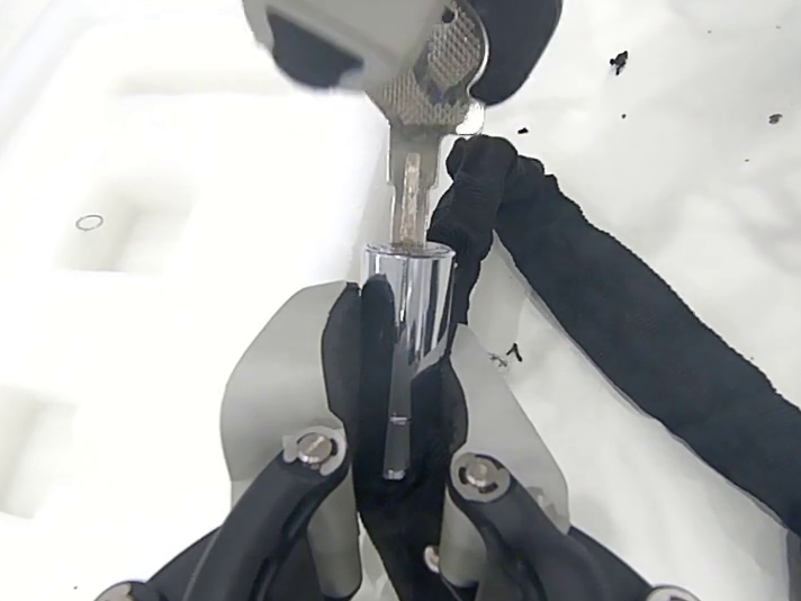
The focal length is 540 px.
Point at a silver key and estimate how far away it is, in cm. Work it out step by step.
Location: (425, 104)
Edge pixels: (375, 103), (455, 129)
Size in the image = sqrt((455 - 375)^2 + (129 - 103)^2) = 84 px
True size: about 1.5 cm
Distance from the camera = focal length * true size / size in the image = 540 * 1.5 / 84 = 9.6 cm
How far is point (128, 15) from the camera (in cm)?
26.9
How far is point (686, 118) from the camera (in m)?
0.236
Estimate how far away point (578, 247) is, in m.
0.192
